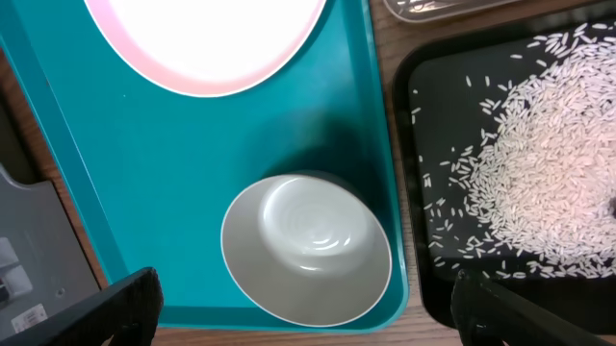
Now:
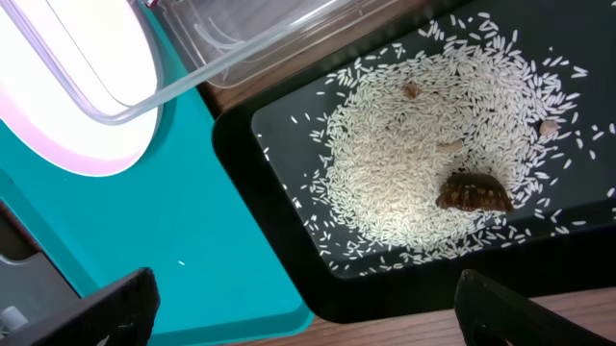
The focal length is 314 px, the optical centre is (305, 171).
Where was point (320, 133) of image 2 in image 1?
[495, 104]
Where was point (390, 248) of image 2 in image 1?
[519, 253]
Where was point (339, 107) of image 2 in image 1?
[532, 77]
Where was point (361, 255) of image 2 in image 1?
[480, 255]
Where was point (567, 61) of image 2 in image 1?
out of view
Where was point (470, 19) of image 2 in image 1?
out of view
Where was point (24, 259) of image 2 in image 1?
[29, 185]
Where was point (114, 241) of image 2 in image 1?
[159, 185]
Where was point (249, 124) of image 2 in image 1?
[410, 75]
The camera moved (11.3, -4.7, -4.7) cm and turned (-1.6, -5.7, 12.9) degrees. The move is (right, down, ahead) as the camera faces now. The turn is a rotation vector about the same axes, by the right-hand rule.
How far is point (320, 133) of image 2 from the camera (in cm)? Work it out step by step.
In image 1: (495, 104)
Lens distortion: small
Without the rotation = (495, 104) rotated by (1.6, 5.7, -12.9) degrees = (519, 42)
Shift in x = 519 - 320 = 199 px
Pixels from centre = 519 - 305 = 214 px
Depth = (focal length * move right - pixels from centre * move ahead) / shift = (314 * 11.3 - 214 * (-4.7)) / 199 = (3548.2 - (-1005.8)) / 199 = 4554 / 199 = 22.9 cm
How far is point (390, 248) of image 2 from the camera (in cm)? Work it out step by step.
In image 1: (519, 253)
Lens distortion: small
Without the rotation = (519, 253) rotated by (1.6, 5.7, -12.9) degrees = (580, 193)
Shift in x = 580 - 390 = 190 px
Pixels from centre = 580 - 305 = 275 px
Depth = (focal length * move right - pixels from centre * move ahead) / shift = (314 * 11.3 - 275 * (-4.7)) / 190 = (3548.2 - (-1292.5)) / 190 = 4840.7 / 190 = 25.5 cm
